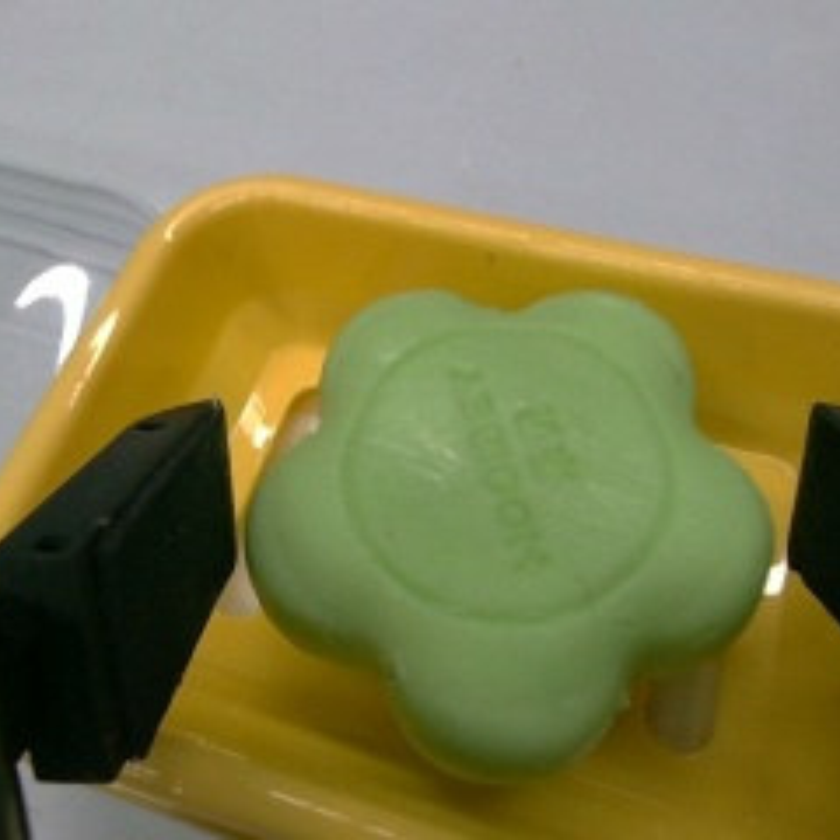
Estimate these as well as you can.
- Which side of the yellow dish seen at x=281, y=761 would you tap to send it toward the middle of the picture, right or left?
- left
- Does the left half of the photo contain more or less of the yellow dish seen at x=281, y=761 than the right half?
- more
